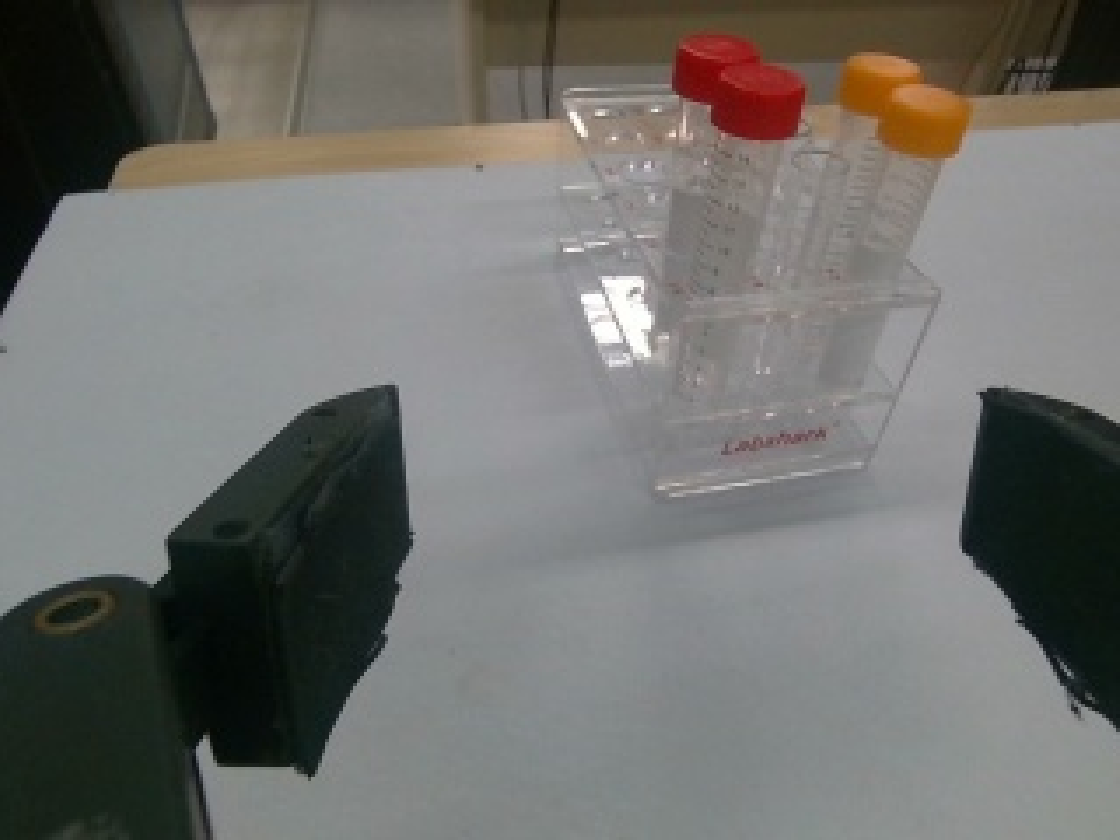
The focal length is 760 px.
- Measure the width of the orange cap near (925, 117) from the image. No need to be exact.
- 18 mm
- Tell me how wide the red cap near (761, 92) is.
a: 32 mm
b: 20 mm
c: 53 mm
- b: 20 mm
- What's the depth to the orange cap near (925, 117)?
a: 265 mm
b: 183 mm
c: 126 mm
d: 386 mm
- b: 183 mm
